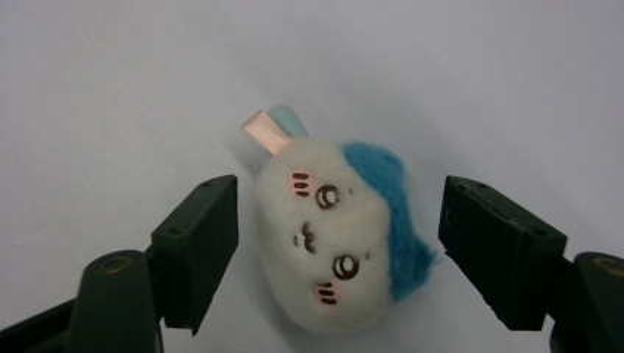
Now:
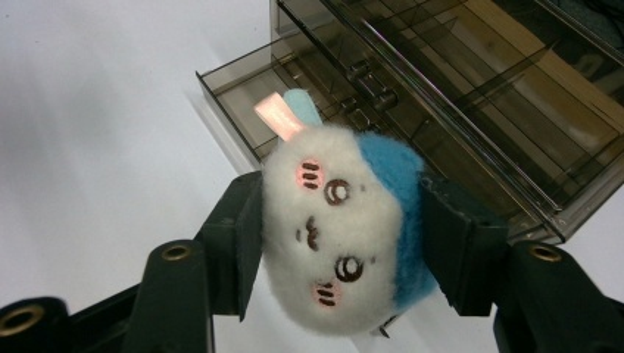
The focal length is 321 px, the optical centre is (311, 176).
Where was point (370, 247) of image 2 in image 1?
moved
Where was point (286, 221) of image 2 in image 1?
moved
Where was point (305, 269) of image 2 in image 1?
moved
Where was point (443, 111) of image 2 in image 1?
moved
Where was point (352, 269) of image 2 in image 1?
moved
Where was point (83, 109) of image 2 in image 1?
out of view
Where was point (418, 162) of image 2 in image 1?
on the gripper
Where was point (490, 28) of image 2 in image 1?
out of view
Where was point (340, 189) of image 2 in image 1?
moved
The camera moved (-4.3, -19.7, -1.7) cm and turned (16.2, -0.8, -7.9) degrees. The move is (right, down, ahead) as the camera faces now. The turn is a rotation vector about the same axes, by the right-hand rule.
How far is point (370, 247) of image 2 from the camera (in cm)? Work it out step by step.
In image 1: it moved, so can't triangulate
Depth by eye: about 7.3 cm
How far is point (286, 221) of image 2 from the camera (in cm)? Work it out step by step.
In image 1: it moved, so can't triangulate
Depth by eye: about 7.7 cm
